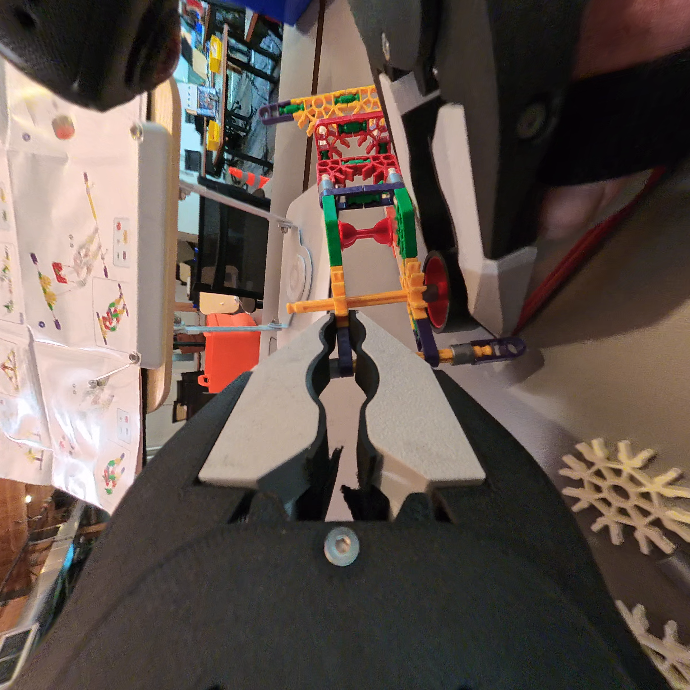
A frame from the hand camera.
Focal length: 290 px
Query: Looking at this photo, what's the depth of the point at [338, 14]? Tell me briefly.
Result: Seen from the camera, the point at [338, 14] lies at a depth of 31.9 cm.
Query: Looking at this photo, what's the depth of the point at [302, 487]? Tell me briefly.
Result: Seen from the camera, the point at [302, 487] lies at a depth of 7.2 cm.
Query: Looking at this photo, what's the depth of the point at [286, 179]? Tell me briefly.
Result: Seen from the camera, the point at [286, 179] lies at a depth of 45.5 cm.
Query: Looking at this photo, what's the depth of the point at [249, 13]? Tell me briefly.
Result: Seen from the camera, the point at [249, 13] lies at a depth of 185.0 cm.
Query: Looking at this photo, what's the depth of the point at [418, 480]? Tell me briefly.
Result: Seen from the camera, the point at [418, 480] lies at a depth of 6.4 cm.
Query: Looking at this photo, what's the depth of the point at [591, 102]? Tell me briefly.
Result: Seen from the camera, the point at [591, 102] lies at a depth of 6.2 cm.
